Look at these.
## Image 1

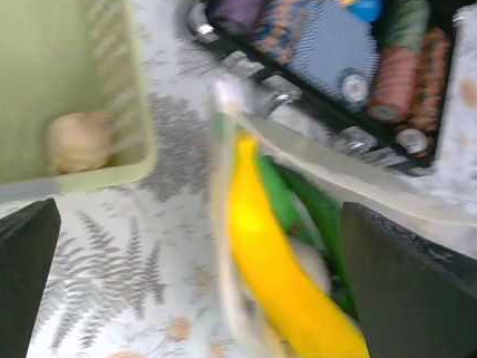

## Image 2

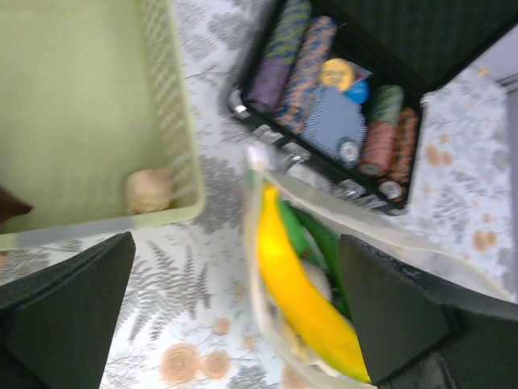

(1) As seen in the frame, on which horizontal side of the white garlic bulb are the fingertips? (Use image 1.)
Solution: right
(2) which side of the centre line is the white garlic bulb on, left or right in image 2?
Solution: left
